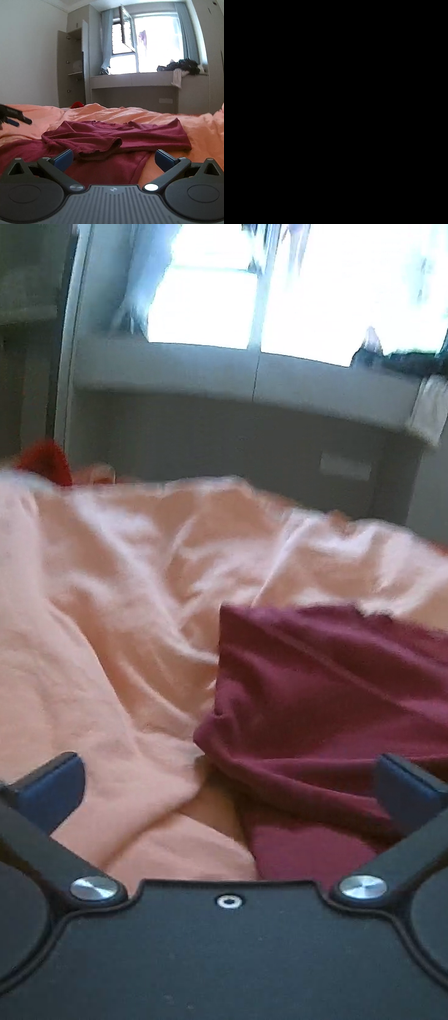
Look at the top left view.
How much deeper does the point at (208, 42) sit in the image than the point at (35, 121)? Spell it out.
sixty-two centimetres
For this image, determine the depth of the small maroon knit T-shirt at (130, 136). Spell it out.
thirty centimetres
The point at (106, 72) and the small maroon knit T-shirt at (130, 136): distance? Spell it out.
two hundred centimetres
